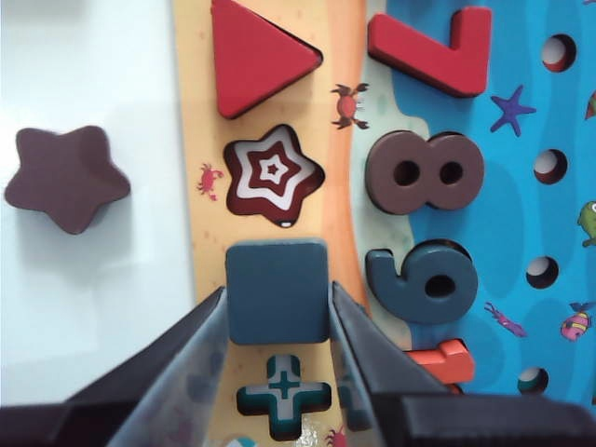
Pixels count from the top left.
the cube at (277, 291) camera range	13.4 cm
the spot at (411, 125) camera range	14.4 cm
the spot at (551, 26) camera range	14.2 cm
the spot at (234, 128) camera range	14.0 cm
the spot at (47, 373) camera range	14.4 cm
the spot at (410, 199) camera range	14.2 cm
